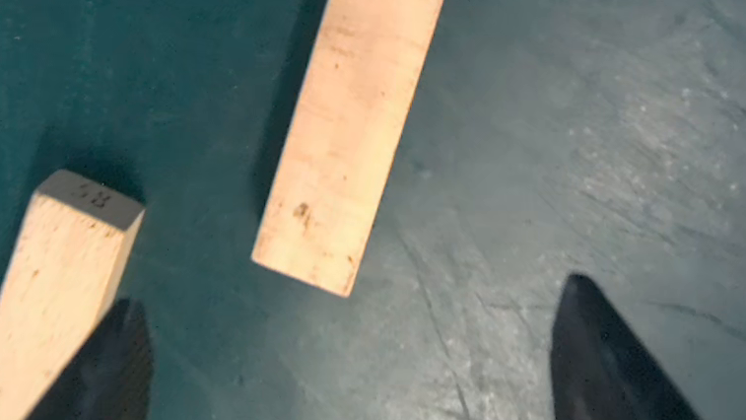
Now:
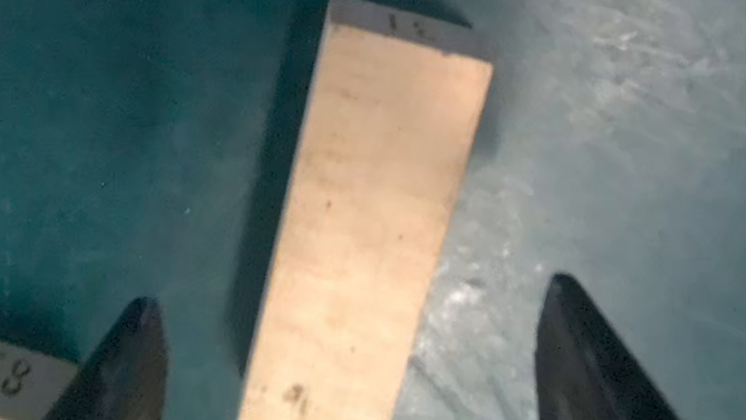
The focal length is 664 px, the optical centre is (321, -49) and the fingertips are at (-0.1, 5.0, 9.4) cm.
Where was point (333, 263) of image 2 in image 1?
[336, 110]
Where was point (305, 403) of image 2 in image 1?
[308, 218]
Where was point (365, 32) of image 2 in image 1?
out of view
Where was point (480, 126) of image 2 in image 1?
[440, 17]
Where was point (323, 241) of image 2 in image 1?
[330, 93]
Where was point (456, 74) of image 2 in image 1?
out of view
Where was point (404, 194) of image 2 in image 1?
[387, 62]
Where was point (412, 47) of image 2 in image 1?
out of view
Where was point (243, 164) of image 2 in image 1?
[277, 55]
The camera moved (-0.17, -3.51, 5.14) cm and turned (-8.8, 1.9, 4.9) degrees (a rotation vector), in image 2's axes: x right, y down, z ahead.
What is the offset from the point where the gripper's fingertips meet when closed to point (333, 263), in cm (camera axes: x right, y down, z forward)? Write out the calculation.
Match in image 1: (336, 110)
Lens distortion: small
Corrected for the turn = (336, 110) rotated by (8.8, -1.9, -4.9) degrees = (323, 4)
Disparity in y = 4 - 263 = -259 px
Pixels from centre = 4 - (-49) = 53 px
Depth = (focal length × move down - pixels from centre × move ahead) / disparity = (664 × (-3.51) - 53 × 5.14) / (-259) = (-2330.64 - 272.42) / (-259) = -2603.06 / (-259) = 10.1 cm
Right of the camera ≈ 0.2 cm
Down from the camera ≈ 4.4 cm
From the fingertips = (right, down, depth) - fingertips = (0.2, 4.4, 10.1) - (-0.1, 5.0, 9.4) = (0.3, -0.6, 0.7) cm
Between the fingers? maybe
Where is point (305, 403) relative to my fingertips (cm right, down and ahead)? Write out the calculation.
Match in image 1: (308, 218)
Lens distortion: small
Corrected for the turn = (308, 218) rotated by (8.8, -1.9, -4.9) degrees = (305, 107)
Disparity in y = 107 - 403 = -296 px
Pixels from centre = 107 - (-49) = 156 px
Depth = (focal length × move down - pixels from centre × move ahead) / disparity = (664 × (-3.51) - 156 × 5.14) / (-296) = (-2330.64 - 801.84) / (-296) = -3132.48 / (-296) = 10.6 cm
Right of the camera ≈ -0.3 cm
Down from the camera ≈ 6.8 cm
From the fingertips = (right, down, depth) - fingertips = (-0.3, 6.8, 10.6) - (-0.1, 5.0, 9.4) = (-0.2, 1.8, 1.2) cm
Between the fingers? no
